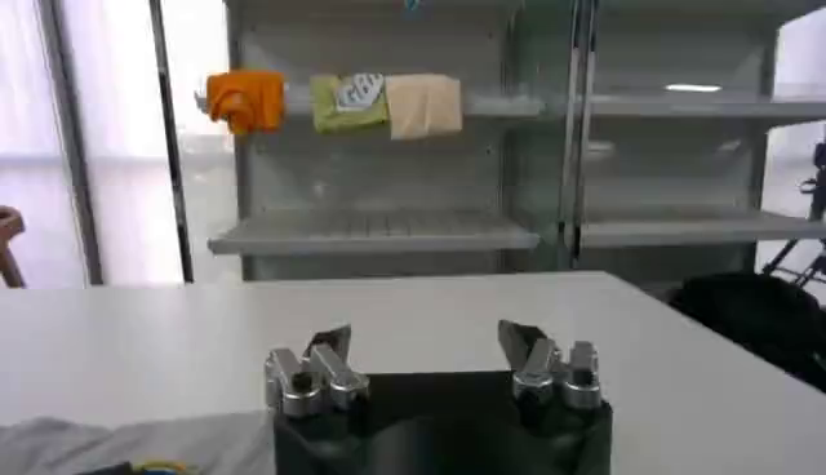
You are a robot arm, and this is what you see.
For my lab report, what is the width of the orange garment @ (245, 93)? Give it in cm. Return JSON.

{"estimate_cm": 18.4}

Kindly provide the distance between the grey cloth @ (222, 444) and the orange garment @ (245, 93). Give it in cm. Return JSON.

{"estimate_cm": 96.7}

